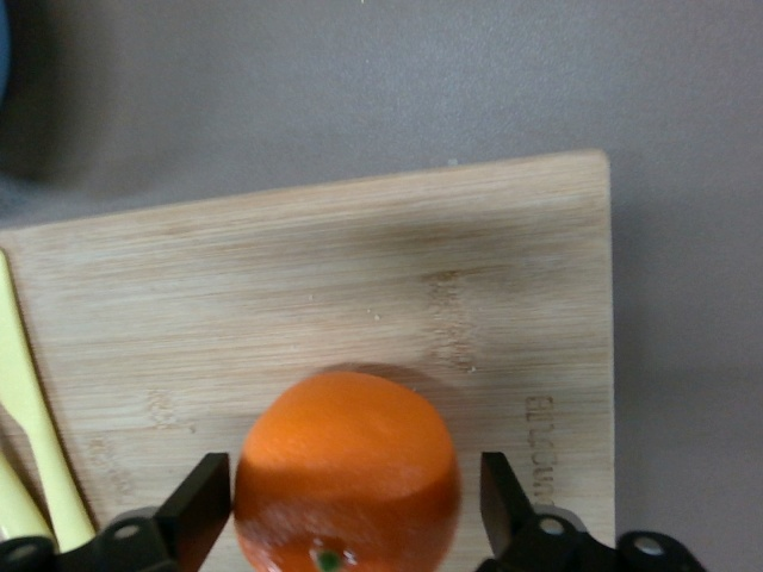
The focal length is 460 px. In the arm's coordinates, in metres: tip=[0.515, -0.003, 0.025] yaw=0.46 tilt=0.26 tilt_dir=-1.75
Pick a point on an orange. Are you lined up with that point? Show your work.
Orange: pixel (348, 483)
Where the gripper would land: (356, 465)
Offset right in the picture ≈ 0.006 m
Offset up in the picture ≈ 0.021 m (measured parallel to the ground, though from here the point appears below the landing spot)
Picture right, in the arm's axes = (cos(yaw), sin(yaw)) = (cos(0.46), sin(0.46)) = (0.896, 0.444)
Picture up, in the arm's axes = (-sin(yaw), cos(yaw)) = (-0.444, 0.896)
Move = offset right × picture right + offset up × picture up = 0.006 × (0.896, 0.444) + 0.021 × (-0.444, 0.896) = (-0.004, 0.021) m
Target = tip + move = (0.515, -0.003) + (-0.004, 0.021) = (0.511, 0.018) m
Length of the move = √((-0.004)² + 0.021²) = 0.021 m
Lined up (within 0.02 m)? 0.021 ≥ 0.02, so no
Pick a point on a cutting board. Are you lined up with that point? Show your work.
Cutting board: pixel (457, 283)
Where the gripper would land: (356, 465)
Offset right in the picture ≈ 0.033 m
Offset up in the picture ≈ 0.063 m
Picture right, in the arm's axes = (cos(yaw), sin(yaw)) = (cos(0.46), sin(0.46)) = (0.896, 0.444)
Picture up, in the arm's axes = (-sin(yaw), cos(yaw)) = (-0.444, 0.896)
Move = offset right × picture right + offset up × picture up = 0.033 × (0.896, 0.444) + 0.063 × (-0.444, 0.896) = (0.002, 0.071) m
Target = tip + move = (0.515, -0.003) + (0.002, 0.071) = (0.517, 0.068) m
Length of the move = √(0.002² + 0.071²) = 0.071 m
Lined up (within 0.02 m)? 0.071 ≥ 0.02, so no
